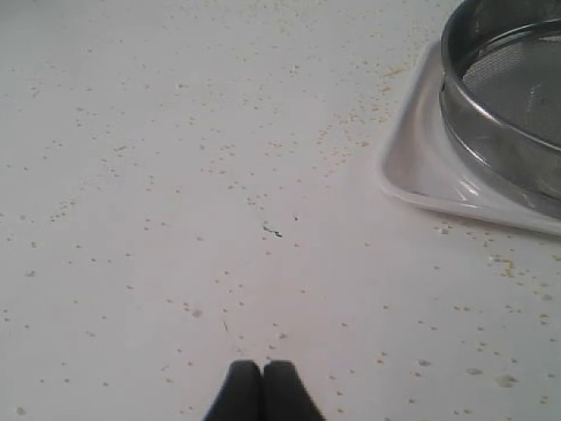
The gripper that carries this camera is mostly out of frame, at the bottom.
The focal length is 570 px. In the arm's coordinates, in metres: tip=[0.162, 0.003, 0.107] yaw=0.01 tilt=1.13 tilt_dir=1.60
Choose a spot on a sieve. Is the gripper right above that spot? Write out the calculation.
Sieve: at (532, 97)
Spot straight below the gripper: below the picture
Error right in the picture ≈ 0.174 m
Error up in the picture ≈ 0.263 m
Picture right, in the arm's axes = (cos(yaw), sin(yaw)) = (cos(0.01), sin(0.01)) = (1.000, 0.010)
Picture up, in the arm's axes = (-sin(yaw), cos(yaw)) = (-0.010, 1.000)
Move = error right · picture right + error up · picture up = 0.174 · (1.000, 0.010) + 0.263 · (-0.010, 1.000) = (0.171, 0.265) m
Target = tip + move = (0.162, 0.003) + (0.171, 0.265) = (0.333, 0.268) m
Length of the move = √(0.171² + 0.265²) = 0.315 m
Lined up (within 0.02 m)? 0.315 ≥ 0.02, so no
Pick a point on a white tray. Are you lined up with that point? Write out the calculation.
White tray: at (424, 173)
Spot straight below the gripper: below the picture
Error right in the picture ≈ 0.098 m
Error up in the picture ≈ 0.211 m
Picture right, in the arm's axes = (cos(yaw), sin(yaw)) = (cos(0.01), sin(0.01)) = (1.000, 0.010)
Picture up, in the arm's axes = (-sin(yaw), cos(yaw)) = (-0.010, 1.000)
Move = error right · picture right + error up · picture up = 0.098 · (1.000, 0.010) + 0.211 · (-0.010, 1.000) = (0.096, 0.212) m
Target = tip + move = (0.162, 0.003) + (0.096, 0.212) = (0.258, 0.215) m
Length of the move = √(0.096² + 0.212²) = 0.233 m
Lined up (within 0.02 m)? 0.233 ≥ 0.02, so no
